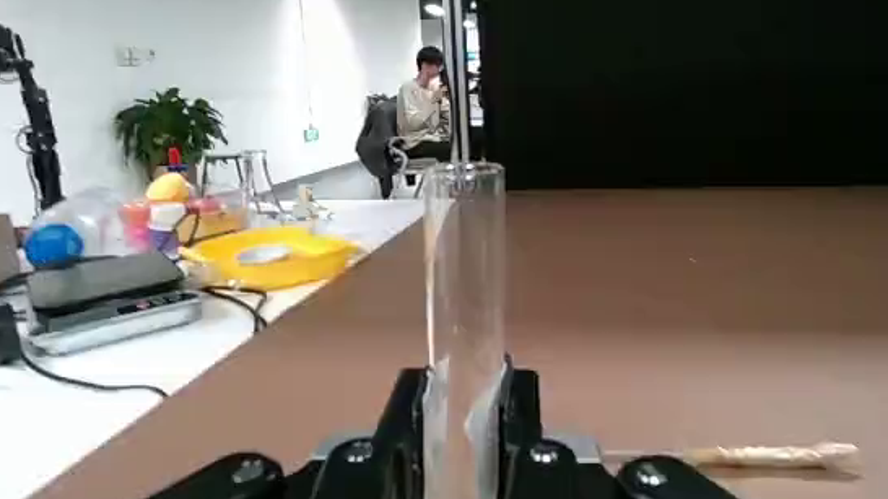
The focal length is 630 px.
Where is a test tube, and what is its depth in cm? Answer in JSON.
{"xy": [462, 192], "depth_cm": 13.3}
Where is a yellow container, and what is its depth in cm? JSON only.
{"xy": [317, 257], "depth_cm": 76.5}
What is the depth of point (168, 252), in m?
0.887
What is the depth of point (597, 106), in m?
1.298
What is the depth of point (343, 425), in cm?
41.4
